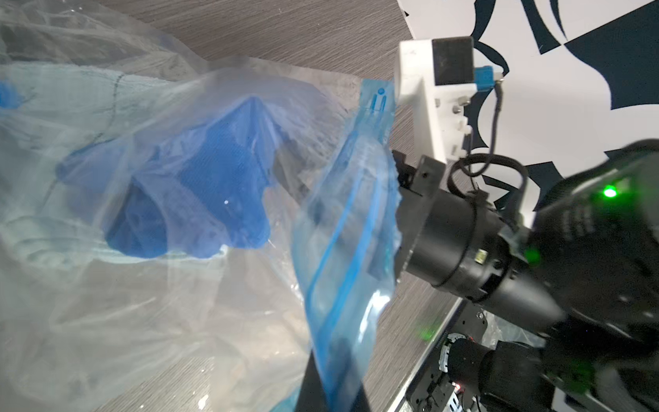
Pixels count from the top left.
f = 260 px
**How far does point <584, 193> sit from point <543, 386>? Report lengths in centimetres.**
They're about 29.2 centimetres apart.

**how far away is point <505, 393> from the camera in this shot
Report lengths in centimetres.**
Depth: 30.3 centimetres.

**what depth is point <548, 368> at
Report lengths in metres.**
Maybe 0.151 metres.

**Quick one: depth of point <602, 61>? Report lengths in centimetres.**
Depth: 35.2 centimetres.

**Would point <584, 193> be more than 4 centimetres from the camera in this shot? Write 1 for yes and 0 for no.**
1

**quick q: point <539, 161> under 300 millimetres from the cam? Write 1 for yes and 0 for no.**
0

